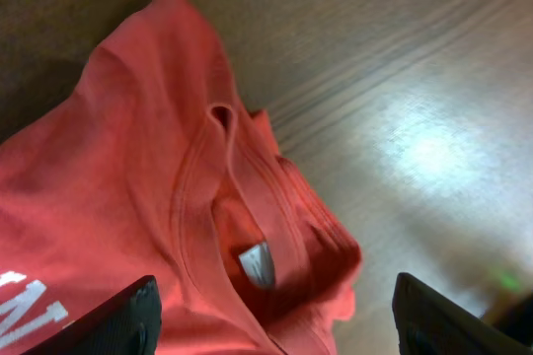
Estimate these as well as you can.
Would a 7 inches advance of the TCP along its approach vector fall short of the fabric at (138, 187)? nope
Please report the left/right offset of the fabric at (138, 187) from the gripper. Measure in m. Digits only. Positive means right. -0.082
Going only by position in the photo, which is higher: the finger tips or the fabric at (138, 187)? the fabric at (138, 187)
